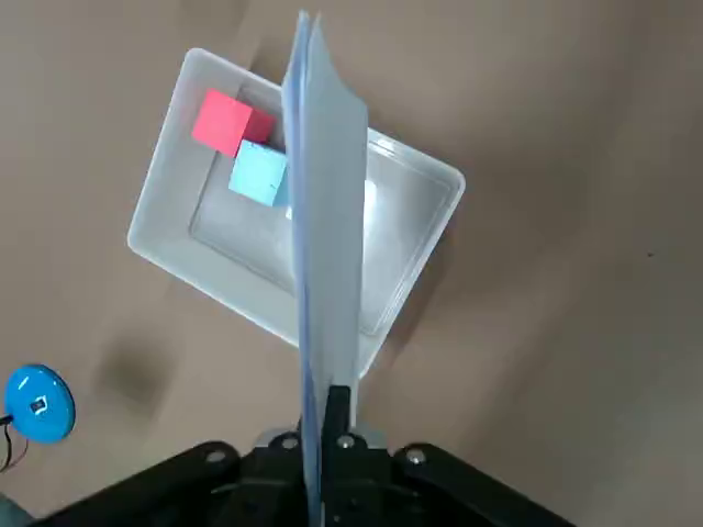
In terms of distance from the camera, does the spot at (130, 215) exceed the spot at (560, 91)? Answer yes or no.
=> Yes
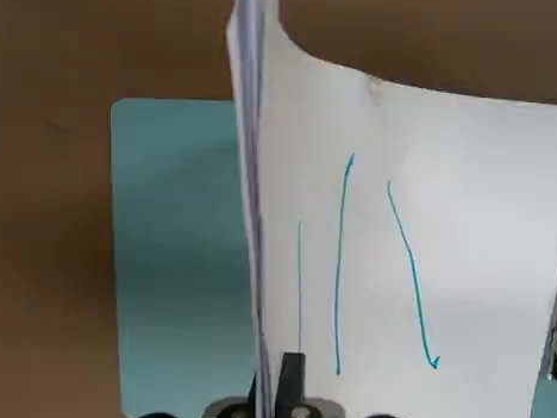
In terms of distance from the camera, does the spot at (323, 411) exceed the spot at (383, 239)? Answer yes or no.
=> No
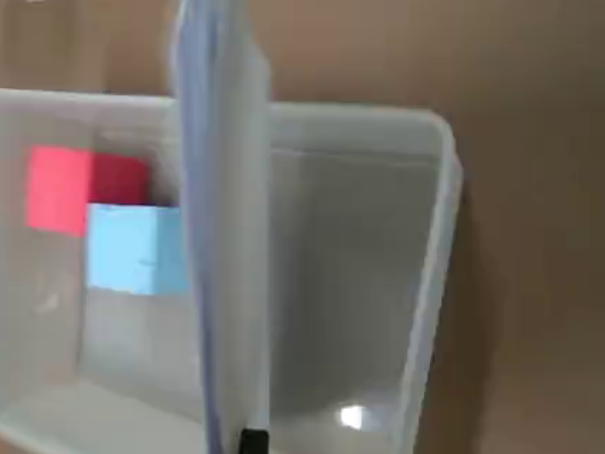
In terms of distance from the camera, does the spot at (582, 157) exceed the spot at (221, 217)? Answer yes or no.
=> Yes
